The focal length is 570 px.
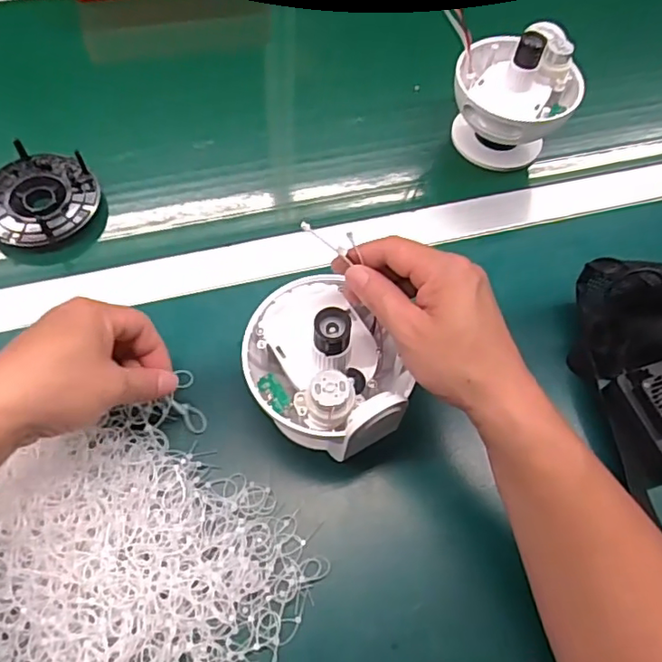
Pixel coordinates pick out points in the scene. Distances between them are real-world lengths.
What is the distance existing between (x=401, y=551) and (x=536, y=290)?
0.813 ft

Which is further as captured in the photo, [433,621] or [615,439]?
[615,439]

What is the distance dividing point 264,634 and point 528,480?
7.68 inches

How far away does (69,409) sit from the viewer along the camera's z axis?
32.3cm

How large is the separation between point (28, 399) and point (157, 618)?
161mm

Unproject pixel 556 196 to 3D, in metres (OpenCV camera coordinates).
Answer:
(0.242, -0.144, 0.616)

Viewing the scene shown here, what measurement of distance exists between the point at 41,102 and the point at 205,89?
8.16 inches

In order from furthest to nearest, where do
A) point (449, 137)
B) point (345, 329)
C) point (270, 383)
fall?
point (449, 137), point (270, 383), point (345, 329)

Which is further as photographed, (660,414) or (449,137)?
(449,137)

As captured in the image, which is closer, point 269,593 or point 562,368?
point 269,593

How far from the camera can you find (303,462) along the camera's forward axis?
43.2 cm

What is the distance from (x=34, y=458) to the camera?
0.38 m

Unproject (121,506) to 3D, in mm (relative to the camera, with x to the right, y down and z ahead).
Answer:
(-139, 117, 381)

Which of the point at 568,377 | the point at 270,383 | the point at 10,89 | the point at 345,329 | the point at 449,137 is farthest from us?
the point at 10,89

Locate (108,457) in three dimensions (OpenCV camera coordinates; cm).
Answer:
(-15.4, 8.7, 39.8)

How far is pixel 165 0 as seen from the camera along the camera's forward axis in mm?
699

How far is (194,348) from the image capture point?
464 mm

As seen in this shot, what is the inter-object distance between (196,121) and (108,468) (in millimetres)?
554

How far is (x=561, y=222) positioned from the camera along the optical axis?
535 millimetres

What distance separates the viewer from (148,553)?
37.1cm

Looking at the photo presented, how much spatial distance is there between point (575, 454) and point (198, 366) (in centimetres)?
28.2

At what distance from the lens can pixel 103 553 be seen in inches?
14.27

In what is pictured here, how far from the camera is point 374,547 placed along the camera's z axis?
0.40 metres
